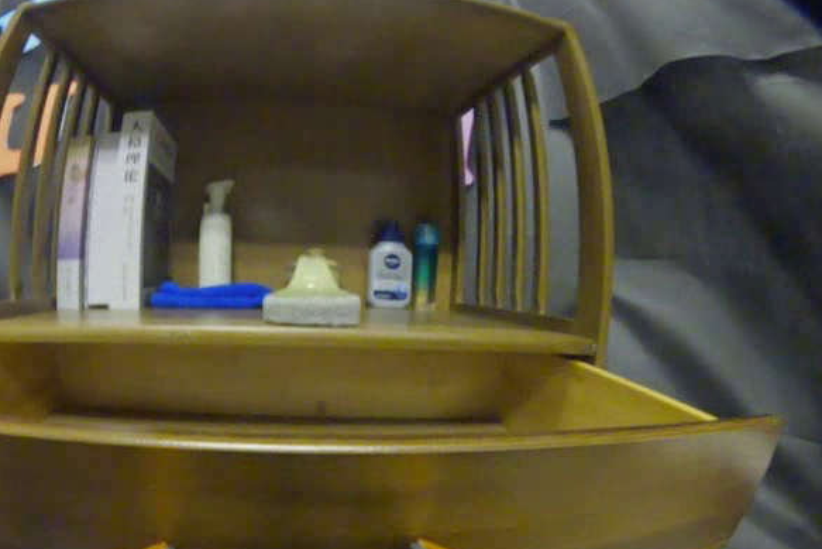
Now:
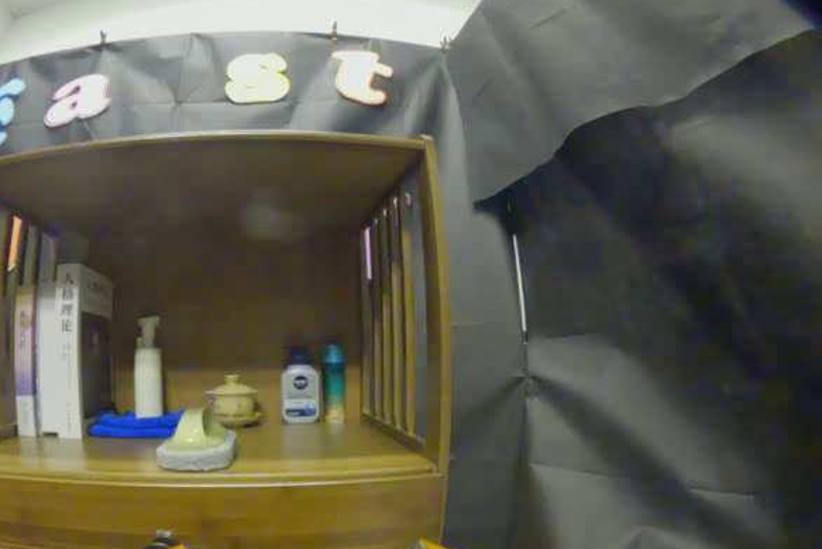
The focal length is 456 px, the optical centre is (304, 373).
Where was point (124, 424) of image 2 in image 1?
[191, 292]
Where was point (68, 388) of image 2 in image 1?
[126, 248]
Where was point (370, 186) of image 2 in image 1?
[486, 64]
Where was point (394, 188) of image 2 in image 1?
[515, 69]
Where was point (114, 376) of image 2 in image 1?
[173, 247]
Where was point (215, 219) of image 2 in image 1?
[305, 84]
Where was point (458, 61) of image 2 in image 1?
out of view
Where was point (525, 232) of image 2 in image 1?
hidden
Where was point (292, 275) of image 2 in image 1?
[384, 153]
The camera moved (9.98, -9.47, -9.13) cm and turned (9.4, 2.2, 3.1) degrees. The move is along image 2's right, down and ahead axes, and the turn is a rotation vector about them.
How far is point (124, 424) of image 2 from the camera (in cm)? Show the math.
Same point in image 1: (191, 292)
Lens distortion: too large to triangulate
Depth: about 59.6 cm
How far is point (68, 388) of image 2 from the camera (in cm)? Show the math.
Same point in image 1: (126, 248)
Lens distortion: too large to triangulate
Depth: about 57.0 cm
